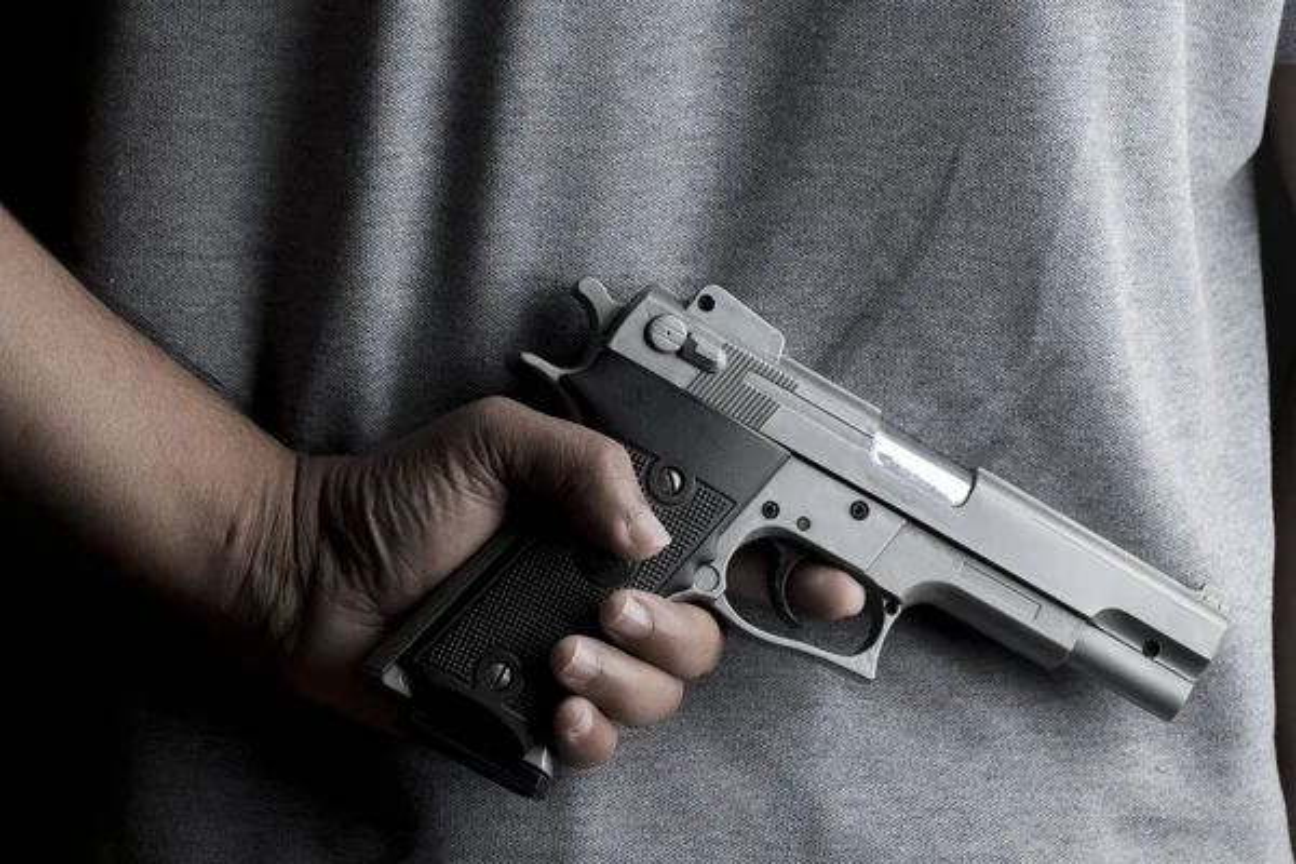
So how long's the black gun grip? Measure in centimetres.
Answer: around 11.0 centimetres
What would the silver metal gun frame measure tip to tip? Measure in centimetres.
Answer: around 19.2 centimetres
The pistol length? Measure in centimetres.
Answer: around 21.6 centimetres
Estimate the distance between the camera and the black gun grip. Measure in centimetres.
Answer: around 55.5 centimetres
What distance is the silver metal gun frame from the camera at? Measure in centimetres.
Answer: around 58.1 centimetres
